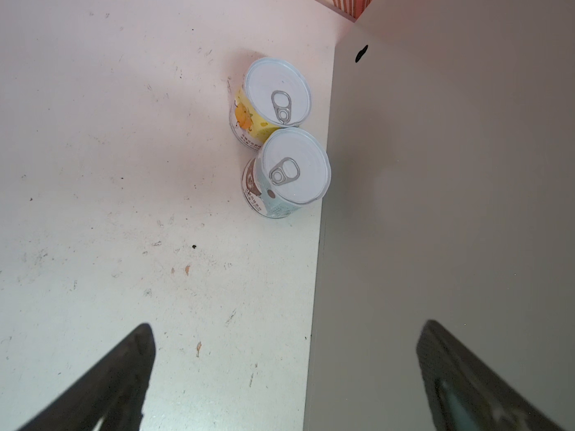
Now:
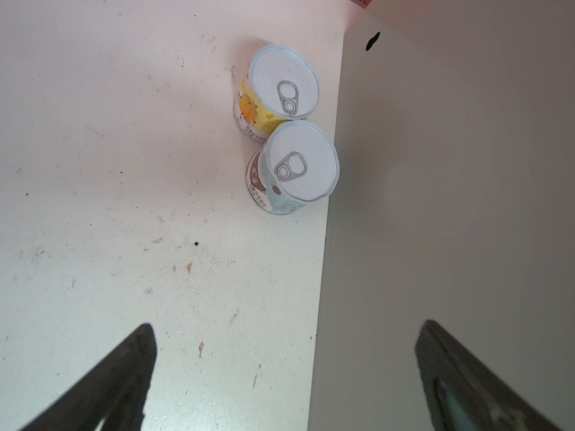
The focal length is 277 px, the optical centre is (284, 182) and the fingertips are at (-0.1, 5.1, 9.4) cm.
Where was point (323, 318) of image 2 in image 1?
[318, 319]
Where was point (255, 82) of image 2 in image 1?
[250, 92]
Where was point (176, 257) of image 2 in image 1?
[175, 259]
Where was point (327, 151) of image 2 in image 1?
[319, 157]
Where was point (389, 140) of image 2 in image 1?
[378, 146]
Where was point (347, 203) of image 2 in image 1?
[340, 207]
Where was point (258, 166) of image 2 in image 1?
[254, 171]
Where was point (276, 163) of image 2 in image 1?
[271, 168]
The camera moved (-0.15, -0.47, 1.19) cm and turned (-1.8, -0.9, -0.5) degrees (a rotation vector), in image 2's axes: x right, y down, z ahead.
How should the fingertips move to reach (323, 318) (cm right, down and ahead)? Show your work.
In image 1: (318, 319)
Lens distortion: small
Without the rotation = (318, 319) rotated by (1.8, 0.9, 0.5) degrees = (321, 309)
Parallax in y = 309 − 318 = -9 px, too small to triangulate
Depth ≈ 27.4 cm
Right of the camera ≈ 3.9 cm
Down from the camera ≈ 12.6 cm
From the fingertips = (right, down, depth) − fingertips = (3.9, 12.6, 27.4) − (-0.1, 5.1, 9.4) = (4.0, 7.5, 18.0) cm
Would closing now pinch that exact spot? no
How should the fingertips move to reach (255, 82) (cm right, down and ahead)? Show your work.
In image 1: (250, 92)
Lens distortion: small
Without the rotation = (250, 92) rotated by (1.8, 0.9, 0.5) degrees = (255, 82)
Parallax in x = 255 − 255 = 0 px, too small to triangulate
Depth ≈ 25.5 cm
Right of the camera ≈ -2.7 cm
Down from the camera ≈ -8.7 cm
From the fingertips = (right, down, depth) − fingertips = (-2.7, -8.7, 25.5) − (-0.1, 5.1, 9.4) = (-2.6, -13.8, 16.1) cm
Would closing now pinch that exact spot? no
